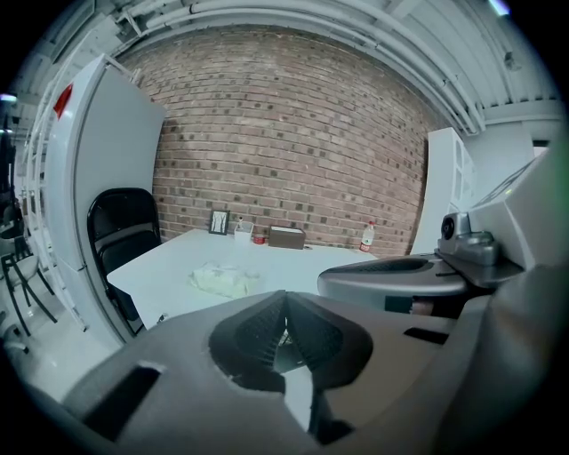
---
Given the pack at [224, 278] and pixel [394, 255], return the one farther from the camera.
pixel [394, 255]
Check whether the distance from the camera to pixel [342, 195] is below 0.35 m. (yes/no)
no
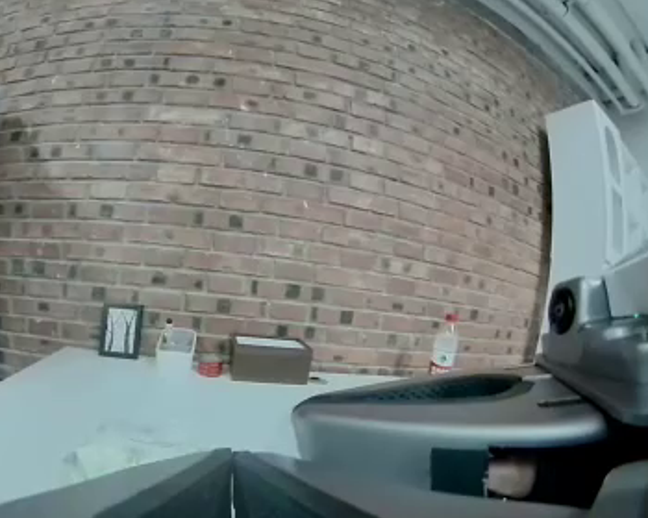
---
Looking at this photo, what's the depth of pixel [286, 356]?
approx. 0.649 m
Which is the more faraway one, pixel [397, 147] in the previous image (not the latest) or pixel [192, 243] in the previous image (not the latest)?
pixel [397, 147] in the previous image (not the latest)
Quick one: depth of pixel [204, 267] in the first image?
approx. 0.322 m
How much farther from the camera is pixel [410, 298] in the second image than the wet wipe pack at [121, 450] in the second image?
approx. 0.749 m
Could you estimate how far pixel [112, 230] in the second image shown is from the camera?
approx. 0.610 m
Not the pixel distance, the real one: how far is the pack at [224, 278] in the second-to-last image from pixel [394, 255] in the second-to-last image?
approx. 1.351 m
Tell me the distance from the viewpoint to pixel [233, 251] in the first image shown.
approx. 0.582 m
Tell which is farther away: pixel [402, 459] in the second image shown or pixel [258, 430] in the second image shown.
pixel [258, 430] in the second image shown
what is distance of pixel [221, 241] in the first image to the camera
approx. 0.668 m
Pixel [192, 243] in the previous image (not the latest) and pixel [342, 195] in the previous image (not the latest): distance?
approx. 0.914 m
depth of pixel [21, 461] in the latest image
approx. 0.146 m
